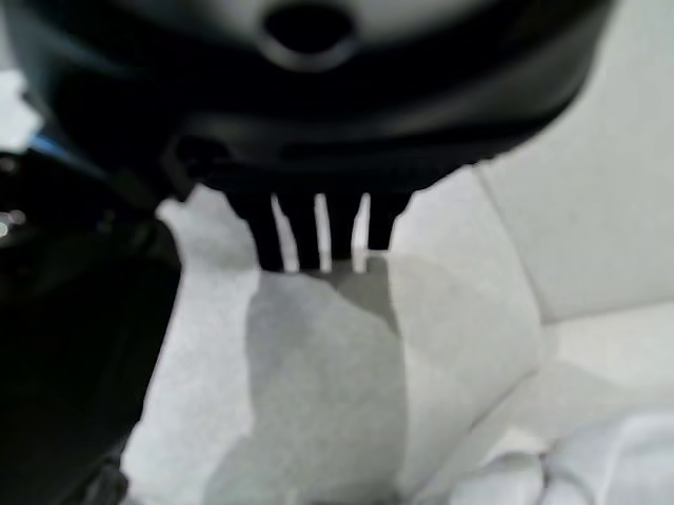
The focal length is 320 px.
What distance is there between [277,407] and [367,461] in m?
0.07

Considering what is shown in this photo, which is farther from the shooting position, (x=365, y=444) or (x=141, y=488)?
(x=365, y=444)

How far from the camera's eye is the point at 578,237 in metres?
0.34

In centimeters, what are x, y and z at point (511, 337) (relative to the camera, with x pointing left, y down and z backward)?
(-13.6, 5.8, -24.7)

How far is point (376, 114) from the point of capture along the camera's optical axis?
0.05m

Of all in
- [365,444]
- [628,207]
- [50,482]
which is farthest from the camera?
[628,207]

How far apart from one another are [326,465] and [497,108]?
19.4cm

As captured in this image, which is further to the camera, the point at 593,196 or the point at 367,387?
the point at 593,196

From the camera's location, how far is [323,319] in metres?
0.18

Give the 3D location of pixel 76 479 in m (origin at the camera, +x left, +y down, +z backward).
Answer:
(0.065, 0.055, -0.079)

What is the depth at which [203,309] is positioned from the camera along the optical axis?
16.0 centimetres

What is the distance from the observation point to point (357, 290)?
194 millimetres

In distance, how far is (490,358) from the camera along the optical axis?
23.2 centimetres

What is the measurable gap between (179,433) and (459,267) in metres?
0.20

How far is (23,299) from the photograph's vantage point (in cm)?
6.1

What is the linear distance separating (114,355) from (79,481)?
40mm

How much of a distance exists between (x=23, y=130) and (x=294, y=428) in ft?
0.65

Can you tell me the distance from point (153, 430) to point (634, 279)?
0.44 m

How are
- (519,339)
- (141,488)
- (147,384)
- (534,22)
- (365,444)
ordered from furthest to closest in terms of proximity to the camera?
(519,339)
(365,444)
(141,488)
(147,384)
(534,22)

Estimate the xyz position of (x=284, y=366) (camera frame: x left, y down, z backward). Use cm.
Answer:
(2.8, 5.6, -17.3)

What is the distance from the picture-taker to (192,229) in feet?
0.53

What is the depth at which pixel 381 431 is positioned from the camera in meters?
0.19

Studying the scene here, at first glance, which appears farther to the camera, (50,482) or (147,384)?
(147,384)
